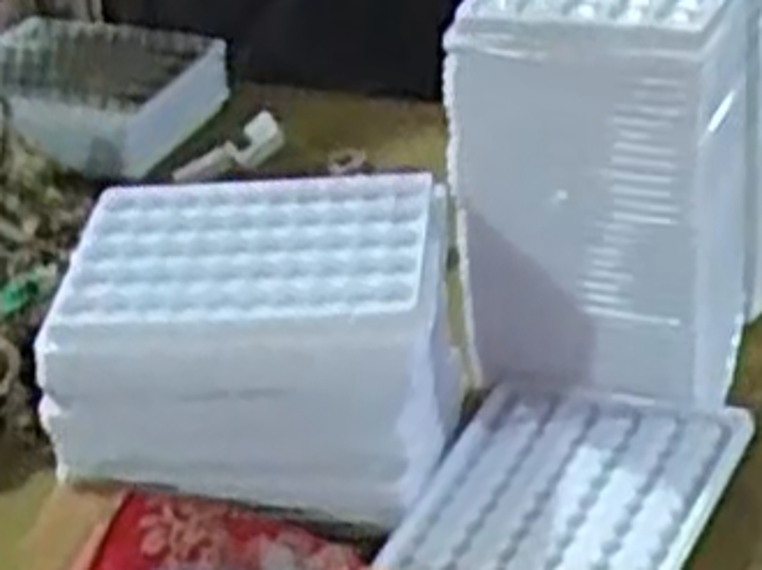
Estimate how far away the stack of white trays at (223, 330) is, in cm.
58.2
